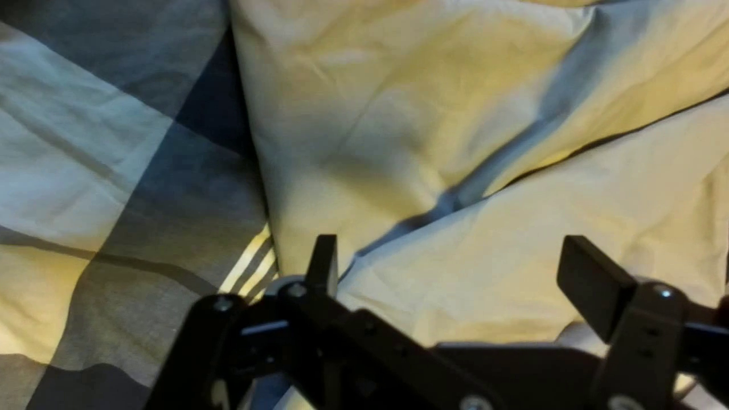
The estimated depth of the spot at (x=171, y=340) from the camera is 9.0 in.
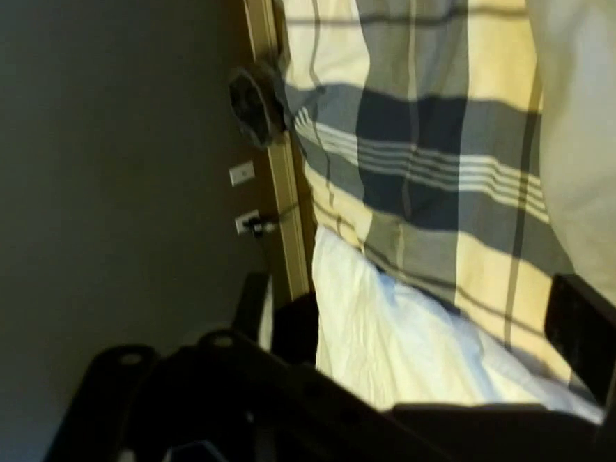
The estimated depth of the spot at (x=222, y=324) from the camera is 86.6 in.
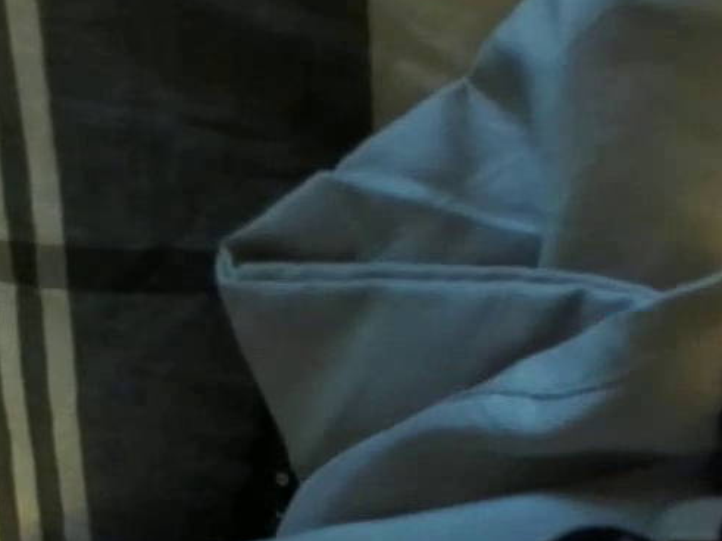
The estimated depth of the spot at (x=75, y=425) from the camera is 9.4 in.
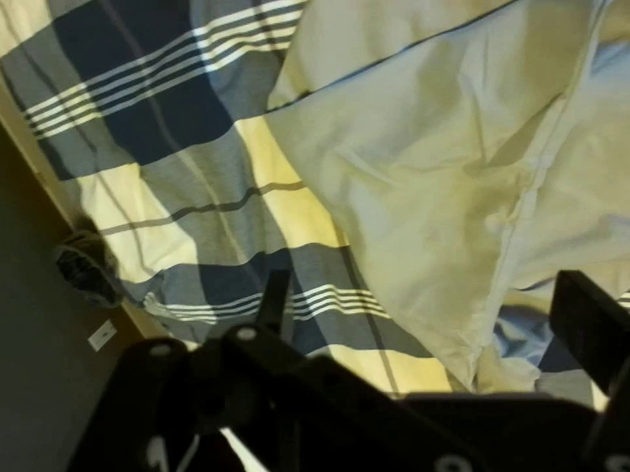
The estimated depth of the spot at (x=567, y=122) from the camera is 12.9 in.
